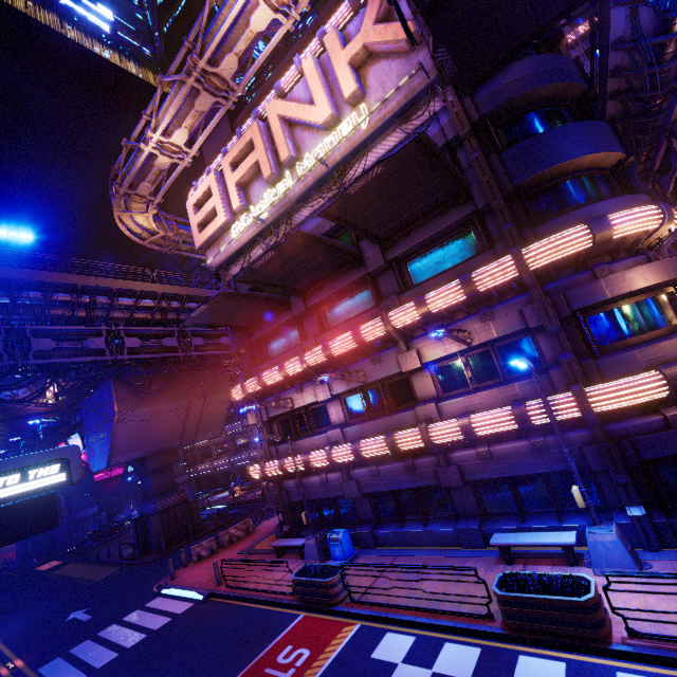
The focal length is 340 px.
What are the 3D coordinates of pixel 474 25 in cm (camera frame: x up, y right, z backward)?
(922, 401, -998)

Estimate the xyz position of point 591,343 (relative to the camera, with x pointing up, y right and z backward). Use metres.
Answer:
(-0.15, 7.91, -10.56)

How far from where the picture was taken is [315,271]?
15.7m

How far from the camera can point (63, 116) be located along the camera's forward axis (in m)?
58.7

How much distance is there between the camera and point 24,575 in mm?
34375

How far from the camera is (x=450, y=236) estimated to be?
13586 mm

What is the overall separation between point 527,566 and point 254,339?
16.2 meters

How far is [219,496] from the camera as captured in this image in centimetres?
4700

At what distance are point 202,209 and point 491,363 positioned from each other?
59.1 ft

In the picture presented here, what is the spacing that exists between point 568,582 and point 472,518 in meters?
5.39

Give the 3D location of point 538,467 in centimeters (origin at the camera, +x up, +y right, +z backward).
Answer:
(-431, 672, -1134)

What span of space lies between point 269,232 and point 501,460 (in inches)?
605

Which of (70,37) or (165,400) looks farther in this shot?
(70,37)

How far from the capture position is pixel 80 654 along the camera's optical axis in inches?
558

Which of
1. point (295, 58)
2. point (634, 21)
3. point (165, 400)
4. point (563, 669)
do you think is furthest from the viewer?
point (165, 400)

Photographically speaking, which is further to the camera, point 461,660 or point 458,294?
point 458,294

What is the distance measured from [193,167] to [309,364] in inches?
3116

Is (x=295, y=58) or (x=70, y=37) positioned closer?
(x=295, y=58)

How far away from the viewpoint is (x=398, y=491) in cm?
1513

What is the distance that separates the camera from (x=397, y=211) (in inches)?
503

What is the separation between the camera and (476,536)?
12461 millimetres

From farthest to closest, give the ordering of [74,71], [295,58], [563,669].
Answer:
[74,71], [295,58], [563,669]

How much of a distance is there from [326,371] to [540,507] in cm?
1018
